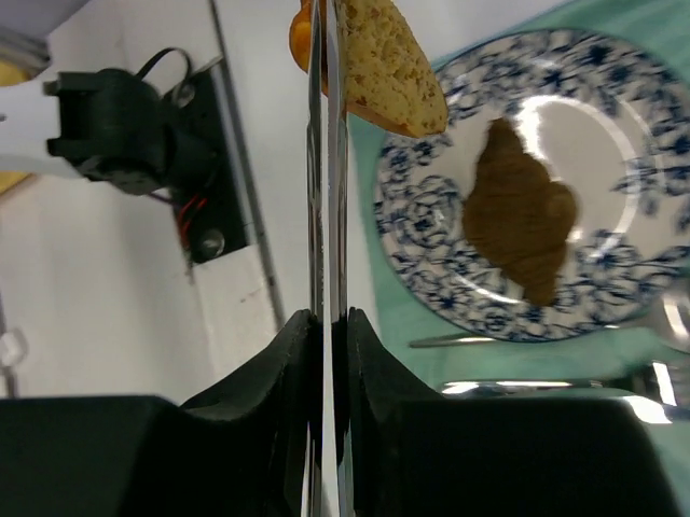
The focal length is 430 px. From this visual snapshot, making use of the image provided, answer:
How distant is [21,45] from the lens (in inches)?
22.77

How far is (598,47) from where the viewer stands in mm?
274

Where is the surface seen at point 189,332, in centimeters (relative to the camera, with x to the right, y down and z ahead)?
(-17.1, 7.6, 45.9)

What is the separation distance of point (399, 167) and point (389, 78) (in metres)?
0.173

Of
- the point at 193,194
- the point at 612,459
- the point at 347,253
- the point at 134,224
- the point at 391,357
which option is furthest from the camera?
the point at 134,224

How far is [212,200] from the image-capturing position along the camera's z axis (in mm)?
439

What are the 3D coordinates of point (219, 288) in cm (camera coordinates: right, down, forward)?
(-13.1, 2.7, 43.7)

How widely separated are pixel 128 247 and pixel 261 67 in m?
0.264

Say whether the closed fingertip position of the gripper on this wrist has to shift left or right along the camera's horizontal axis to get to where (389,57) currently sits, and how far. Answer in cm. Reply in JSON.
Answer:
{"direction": "right", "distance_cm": 2.2}

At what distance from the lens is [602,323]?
26.9 cm

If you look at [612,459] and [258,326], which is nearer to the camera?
[612,459]

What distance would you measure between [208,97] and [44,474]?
18.62 inches

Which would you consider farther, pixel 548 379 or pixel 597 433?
pixel 548 379

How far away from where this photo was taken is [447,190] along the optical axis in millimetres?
326

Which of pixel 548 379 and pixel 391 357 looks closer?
pixel 391 357

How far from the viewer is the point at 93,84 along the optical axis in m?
0.317

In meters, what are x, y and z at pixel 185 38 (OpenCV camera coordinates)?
(-0.179, -0.248, 0.468)

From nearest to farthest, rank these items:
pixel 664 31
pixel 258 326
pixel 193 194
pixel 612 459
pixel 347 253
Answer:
1. pixel 612 459
2. pixel 664 31
3. pixel 347 253
4. pixel 258 326
5. pixel 193 194

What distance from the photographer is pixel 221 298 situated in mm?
435

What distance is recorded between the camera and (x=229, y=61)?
0.439 m

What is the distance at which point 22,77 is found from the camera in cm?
59.3

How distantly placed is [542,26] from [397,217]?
168 millimetres

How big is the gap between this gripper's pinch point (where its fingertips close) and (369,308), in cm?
21.5

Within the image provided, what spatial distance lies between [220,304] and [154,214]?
0.145m

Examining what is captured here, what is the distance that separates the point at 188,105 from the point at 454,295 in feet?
1.138

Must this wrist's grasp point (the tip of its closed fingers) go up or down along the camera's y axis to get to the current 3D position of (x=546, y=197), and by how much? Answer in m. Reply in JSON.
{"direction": "up", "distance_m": 0.057}

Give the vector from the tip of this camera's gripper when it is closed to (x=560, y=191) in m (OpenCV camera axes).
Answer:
(0.132, -0.061, 0.103)
